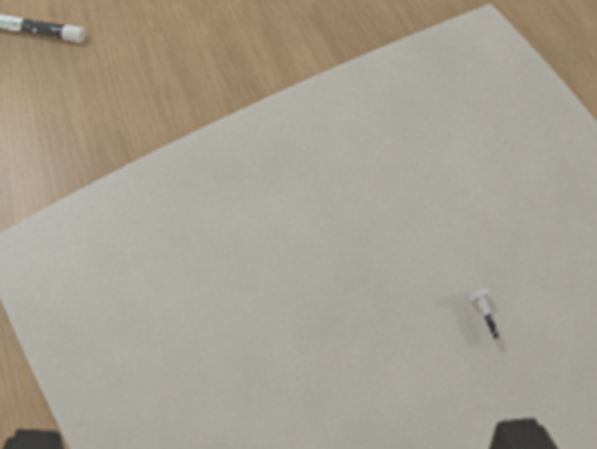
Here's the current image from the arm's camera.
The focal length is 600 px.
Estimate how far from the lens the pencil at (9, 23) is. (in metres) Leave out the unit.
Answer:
0.37
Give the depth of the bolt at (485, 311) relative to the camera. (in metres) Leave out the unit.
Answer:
0.32
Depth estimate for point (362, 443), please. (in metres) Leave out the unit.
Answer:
0.29
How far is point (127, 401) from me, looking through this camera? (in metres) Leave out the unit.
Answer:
0.29
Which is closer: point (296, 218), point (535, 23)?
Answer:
point (296, 218)
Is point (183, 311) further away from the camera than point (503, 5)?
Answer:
no
